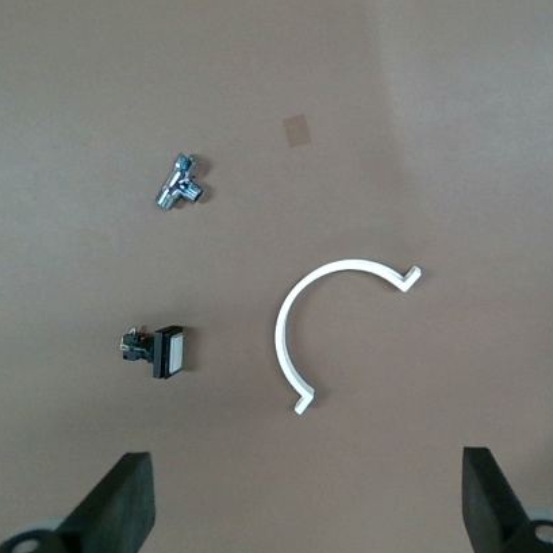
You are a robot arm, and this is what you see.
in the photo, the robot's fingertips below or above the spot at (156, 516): above
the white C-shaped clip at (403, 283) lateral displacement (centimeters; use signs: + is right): 7.1
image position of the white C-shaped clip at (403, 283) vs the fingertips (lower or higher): higher
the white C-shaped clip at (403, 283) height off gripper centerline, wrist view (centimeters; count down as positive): -0.8
